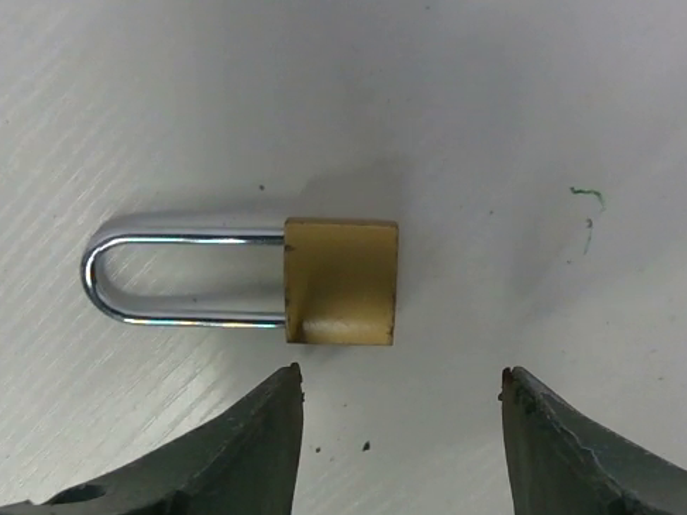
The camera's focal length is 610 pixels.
The distance separating the larger padlock at (342, 251) from the fingertips is 34 mm.
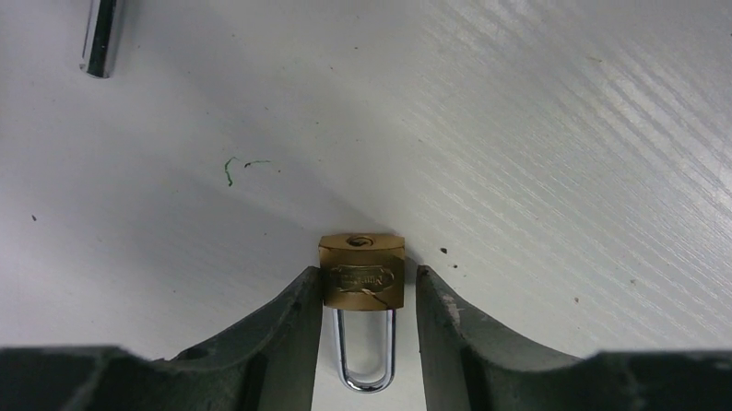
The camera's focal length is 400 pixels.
The distance separating the small padlock at (360, 257) from the fingertips is 15 mm.
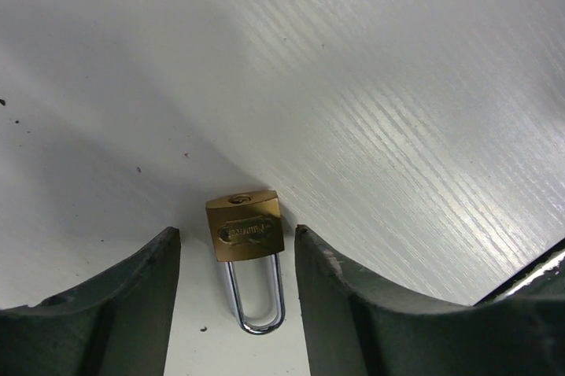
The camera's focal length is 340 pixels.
The distance separating the small padlock at (244, 214) from the fingertips is 16 mm.
